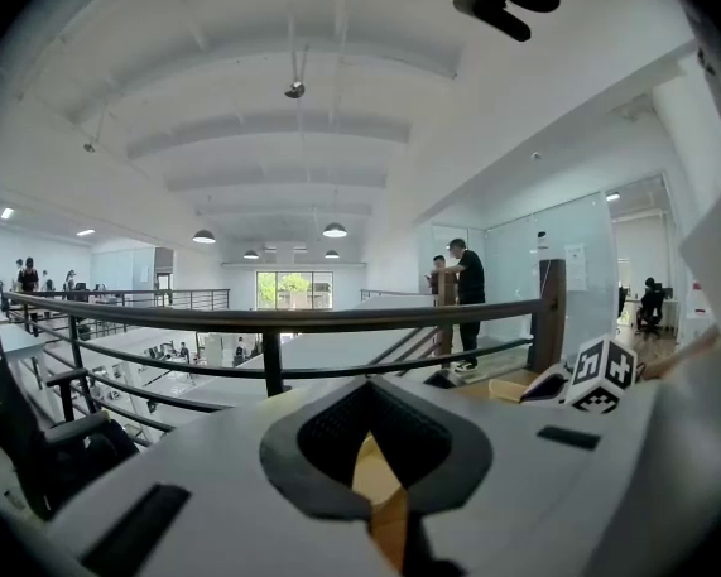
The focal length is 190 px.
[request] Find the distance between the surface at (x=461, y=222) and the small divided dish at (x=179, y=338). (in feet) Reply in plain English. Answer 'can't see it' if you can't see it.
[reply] can't see it
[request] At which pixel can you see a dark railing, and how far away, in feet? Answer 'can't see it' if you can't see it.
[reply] (x=278, y=320), 2.0ft
